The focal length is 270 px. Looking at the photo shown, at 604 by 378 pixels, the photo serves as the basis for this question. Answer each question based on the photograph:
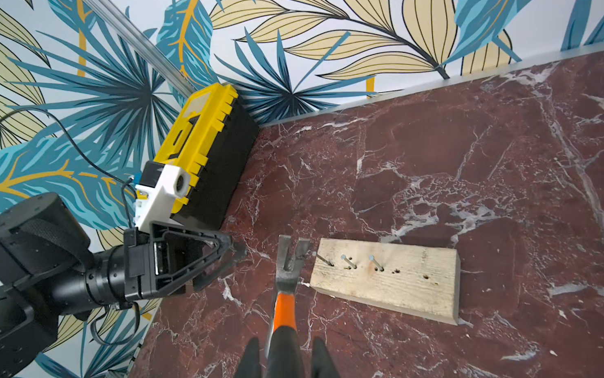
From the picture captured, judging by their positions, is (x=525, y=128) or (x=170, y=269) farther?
(x=525, y=128)

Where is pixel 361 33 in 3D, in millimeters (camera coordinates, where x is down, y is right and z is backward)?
(-287, 117, -562)

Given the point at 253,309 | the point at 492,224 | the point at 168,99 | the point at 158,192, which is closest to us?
the point at 158,192

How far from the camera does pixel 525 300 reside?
339 mm

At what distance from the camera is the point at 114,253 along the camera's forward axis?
0.914ft

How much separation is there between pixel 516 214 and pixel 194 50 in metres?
0.756

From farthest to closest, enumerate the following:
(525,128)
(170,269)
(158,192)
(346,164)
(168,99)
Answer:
(168,99) → (346,164) → (525,128) → (158,192) → (170,269)

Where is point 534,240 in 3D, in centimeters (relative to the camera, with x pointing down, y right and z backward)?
(6.1, 28.9, -36.3)

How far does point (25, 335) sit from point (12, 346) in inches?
0.47

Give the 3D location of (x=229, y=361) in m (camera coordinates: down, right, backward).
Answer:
(0.299, -0.136, -0.498)

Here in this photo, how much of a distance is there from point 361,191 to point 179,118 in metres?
0.543

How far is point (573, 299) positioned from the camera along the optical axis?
32.0 cm

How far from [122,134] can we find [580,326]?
2.956 feet

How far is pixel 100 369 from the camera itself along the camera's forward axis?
25.61 inches

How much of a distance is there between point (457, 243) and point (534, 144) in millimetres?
174

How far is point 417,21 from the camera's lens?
1.699 ft

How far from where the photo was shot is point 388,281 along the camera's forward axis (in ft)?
1.275

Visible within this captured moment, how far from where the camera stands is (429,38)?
0.535 m

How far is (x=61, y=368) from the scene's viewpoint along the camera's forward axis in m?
0.588

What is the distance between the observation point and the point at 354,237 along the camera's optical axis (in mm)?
493

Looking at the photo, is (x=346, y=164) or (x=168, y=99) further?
(x=168, y=99)

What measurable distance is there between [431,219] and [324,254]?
6.87 inches

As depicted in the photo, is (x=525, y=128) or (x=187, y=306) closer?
(x=525, y=128)
